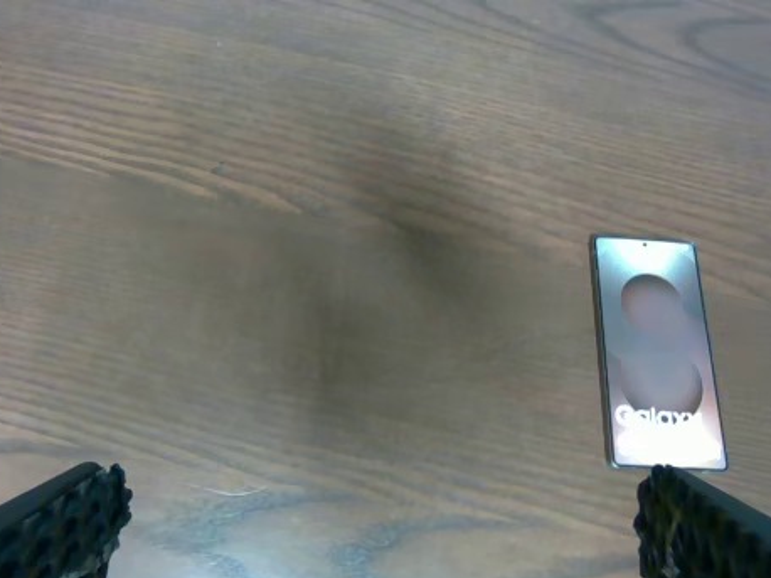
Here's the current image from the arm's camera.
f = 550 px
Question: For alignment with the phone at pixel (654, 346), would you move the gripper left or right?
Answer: The side of the gripper that the phone at pixel (654, 346) is on is the right.

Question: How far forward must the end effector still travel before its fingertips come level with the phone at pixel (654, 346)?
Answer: The remaining forward travel before the fingers are even with the phone at pixel (654, 346) is 25.9 cm.

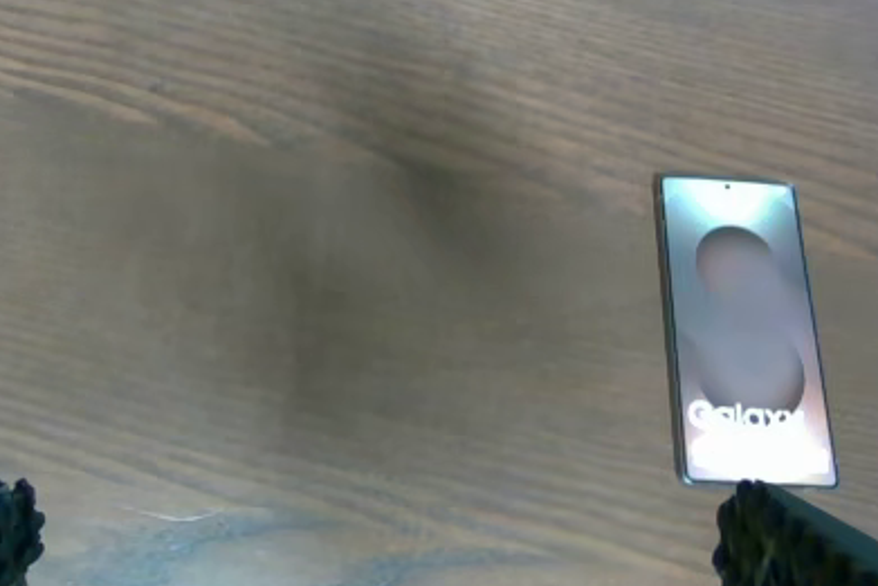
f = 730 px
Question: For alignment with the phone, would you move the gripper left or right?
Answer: The side of the gripper that the phone is on is the right.

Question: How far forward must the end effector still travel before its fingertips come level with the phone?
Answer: The remaining forward travel before the fingers are even with the phone is 24.5 cm.

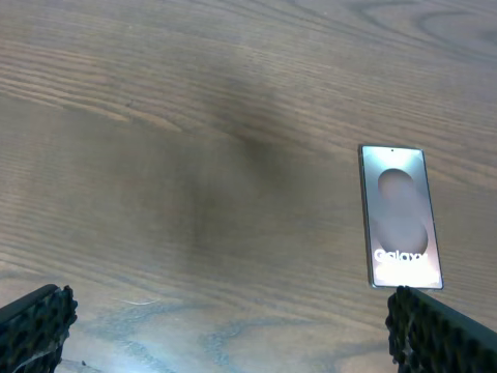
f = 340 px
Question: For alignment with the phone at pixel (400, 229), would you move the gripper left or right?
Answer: The side of the gripper that the phone at pixel (400, 229) is on is the right.

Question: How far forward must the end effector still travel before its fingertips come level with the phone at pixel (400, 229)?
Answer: The remaining forward travel before the fingers are even with the phone at pixel (400, 229) is 24.5 cm.

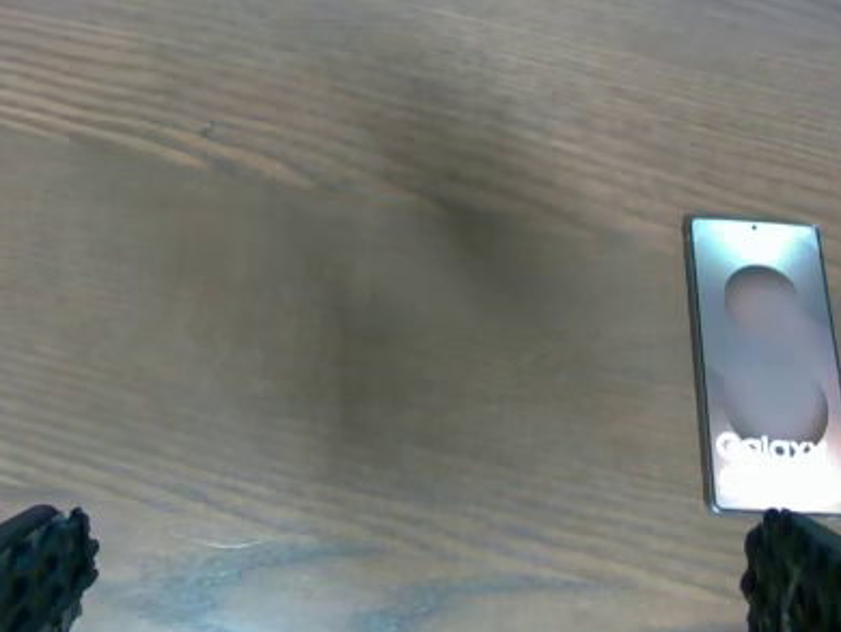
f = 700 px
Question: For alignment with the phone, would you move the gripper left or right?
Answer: The side of the gripper that the phone is on is the right.

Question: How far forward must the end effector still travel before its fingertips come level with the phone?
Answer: The remaining forward travel before the fingers are even with the phone is 25.7 cm.

